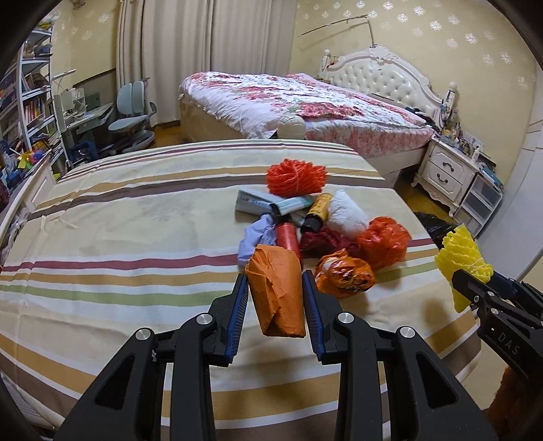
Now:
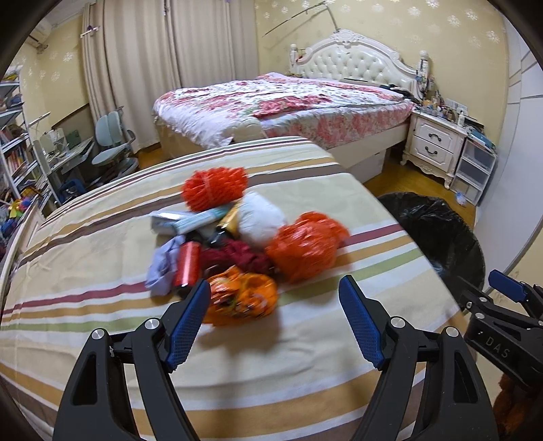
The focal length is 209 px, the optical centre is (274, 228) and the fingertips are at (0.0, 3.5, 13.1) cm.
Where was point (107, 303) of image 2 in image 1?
[181, 274]
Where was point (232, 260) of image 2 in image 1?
[332, 244]
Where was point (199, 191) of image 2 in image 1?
[289, 178]
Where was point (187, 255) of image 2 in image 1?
[288, 234]
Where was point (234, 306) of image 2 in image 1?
[353, 280]
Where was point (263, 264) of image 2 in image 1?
[356, 251]
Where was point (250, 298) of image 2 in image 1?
[363, 275]
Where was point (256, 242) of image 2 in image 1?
[347, 232]
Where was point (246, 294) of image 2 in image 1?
[358, 272]
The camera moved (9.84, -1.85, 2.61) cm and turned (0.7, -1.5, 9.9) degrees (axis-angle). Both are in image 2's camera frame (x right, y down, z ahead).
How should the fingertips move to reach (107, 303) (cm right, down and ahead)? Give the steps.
In image 1: (181, 274)
Lens distortion: too large to triangulate
Depth by eye: about 15.4 cm
Right of the camera: about -17.4 cm
Down from the camera: about 7.8 cm
From the fingertips = (right, down, depth) - fingertips = (-17.4, 7.8, 15.4) - (0.0, 3.5, 13.1) = (-17.4, 4.3, 2.3) cm
Between the fingers? no
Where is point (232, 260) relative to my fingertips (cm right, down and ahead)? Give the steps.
In image 1: (332, 244)
Lens distortion: small
Without the rotation = (332, 244) rotated by (-0.7, 1.5, -9.9) degrees = (340, 236)
Parallax in x = 340 - 232 = 108 px
Pixels from centre = 340 - 274 = 66 px
Depth = (focal length * move right - pixels from centre * move ahead) / parallax = (209 * 9.84 - 66 * 2.61) / 108 = (2056.56 - 172.26) / 108 = 1884.3 / 108 = 17.4 cm
Right of the camera = (x - centre x) * depth / focal length = (232 - 274) * 17.4 / 209 = -3.5 cm
Down from the camera = (y - centre y) * depth / focal length = (260 - 228) * 17.4 / 209 = 2.7 cm
From the fingertips = (right, down, depth) - fingertips = (-3.5, 2.7, 17.4) - (0.0, 3.5, 13.1) = (-3.5, -0.8, 4.3) cm
Between the fingers? no
